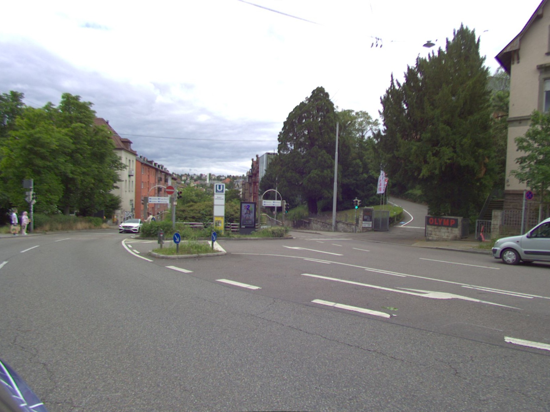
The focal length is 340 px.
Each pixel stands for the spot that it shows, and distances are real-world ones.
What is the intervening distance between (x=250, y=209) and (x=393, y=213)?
19.0m

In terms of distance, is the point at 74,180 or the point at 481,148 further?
the point at 74,180

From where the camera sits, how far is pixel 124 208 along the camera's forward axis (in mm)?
57506

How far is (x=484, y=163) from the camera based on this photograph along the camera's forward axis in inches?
816

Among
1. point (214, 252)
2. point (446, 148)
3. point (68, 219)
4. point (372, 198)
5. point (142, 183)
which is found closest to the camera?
point (214, 252)

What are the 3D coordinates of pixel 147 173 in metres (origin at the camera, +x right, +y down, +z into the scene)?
(-28.59, -7.10, 77.56)

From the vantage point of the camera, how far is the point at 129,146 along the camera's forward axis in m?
60.8

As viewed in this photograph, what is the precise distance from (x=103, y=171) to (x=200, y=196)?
1106 centimetres

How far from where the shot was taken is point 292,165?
49532 millimetres

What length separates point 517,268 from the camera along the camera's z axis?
34.3ft

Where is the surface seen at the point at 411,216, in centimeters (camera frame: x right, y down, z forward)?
(1627, 123, 4063)

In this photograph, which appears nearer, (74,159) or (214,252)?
(214,252)

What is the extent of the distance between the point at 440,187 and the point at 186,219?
19.6 m

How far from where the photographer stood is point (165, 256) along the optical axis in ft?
40.2

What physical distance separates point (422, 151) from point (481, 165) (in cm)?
346

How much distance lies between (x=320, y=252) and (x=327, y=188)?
113 ft

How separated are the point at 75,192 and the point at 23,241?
16.4m

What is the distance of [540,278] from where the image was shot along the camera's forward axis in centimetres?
864

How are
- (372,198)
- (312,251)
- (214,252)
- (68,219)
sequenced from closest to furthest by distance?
1. (214,252)
2. (312,251)
3. (68,219)
4. (372,198)

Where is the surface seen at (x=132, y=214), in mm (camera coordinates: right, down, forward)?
(-26221, 1465, 63592)

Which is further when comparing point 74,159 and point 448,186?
point 74,159

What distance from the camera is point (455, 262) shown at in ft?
38.8

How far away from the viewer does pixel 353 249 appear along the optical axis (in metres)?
16.4
